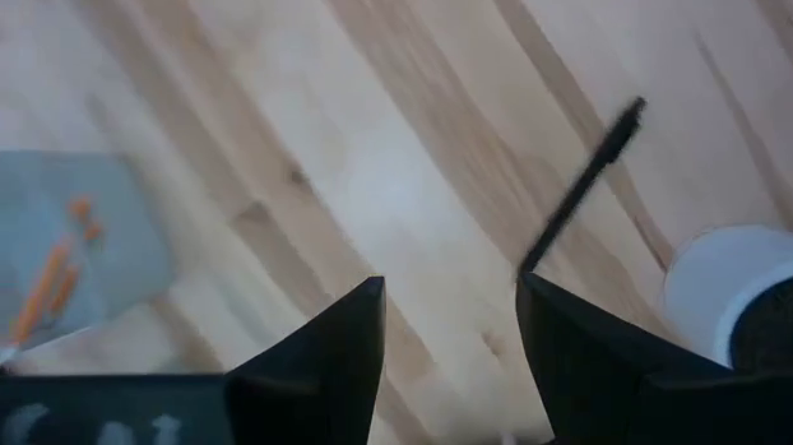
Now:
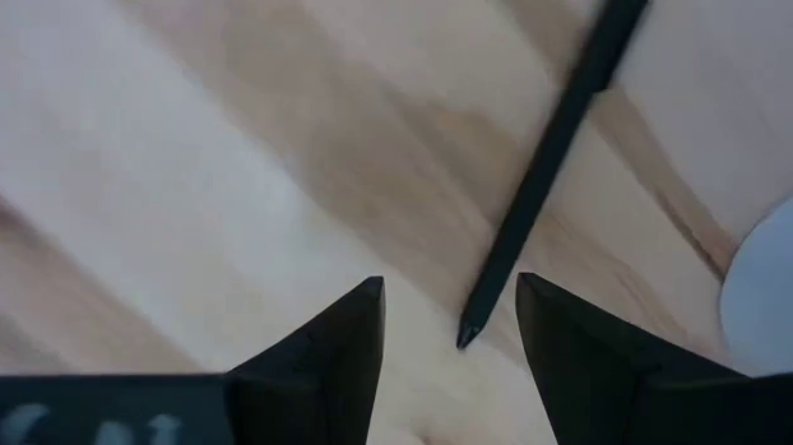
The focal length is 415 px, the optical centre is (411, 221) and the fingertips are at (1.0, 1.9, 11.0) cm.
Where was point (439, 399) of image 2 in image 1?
[498, 314]
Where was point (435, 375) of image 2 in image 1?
[498, 298]
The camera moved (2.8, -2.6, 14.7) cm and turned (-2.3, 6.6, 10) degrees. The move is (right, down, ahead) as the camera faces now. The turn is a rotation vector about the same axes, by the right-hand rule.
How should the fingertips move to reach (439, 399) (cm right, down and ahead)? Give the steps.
Same point in image 1: (498, 314)
Lens distortion: small
With the camera's turn undone = (498, 314) rotated by (2.3, -6.6, -10) degrees = (462, 283)
Parallax in y = 283 - 399 = -116 px
Pixels from centre = 283 - 221 = 62 px
Depth = (focal length * move down - pixels from centre * move ahead) / parallax = (415 * (-2.6) - 62 * 14.7) / (-116) = (-1079 - 911.4) / (-116) = -1990.4 / (-116) = 17.2 cm
Right of the camera = (x - centre x) * depth / focal length = (439 - 411) * 17.2 / 415 = 1.2 cm
Down from the camera = (y - centre y) * depth / focal length = (399 - 221) * 17.2 / 415 = 7.4 cm
From the fingertips = (right, down, depth) - fingertips = (1.2, 7.4, 17.2) - (1.0, 1.9, 11.0) = (0.2, 5.5, 6.2) cm
Between the fingers? no
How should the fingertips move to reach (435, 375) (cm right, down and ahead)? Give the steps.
Same point in image 1: (498, 298)
Lens distortion: small
With the camera's turn undone = (498, 298) rotated by (2.3, -6.6, -10) degrees = (459, 268)
Parallax in y = 268 - 375 = -107 px
Pixels from centre = 268 - 221 = 47 px
Depth = (focal length * move down - pixels from centre * move ahead) / parallax = (415 * (-2.6) - 47 * 14.7) / (-107) = (-1079 - 690.9) / (-107) = -1769.9 / (-107) = 16.5 cm
Right of the camera = (x - centre x) * depth / focal length = (435 - 411) * 16.5 / 415 = 1.0 cm
Down from the camera = (y - centre y) * depth / focal length = (375 - 221) * 16.5 / 415 = 6.1 cm
From the fingertips = (right, down, depth) - fingertips = (1.0, 6.1, 16.5) - (1.0, 1.9, 11.0) = (0.0, 4.2, 5.5) cm
Between the fingers? no
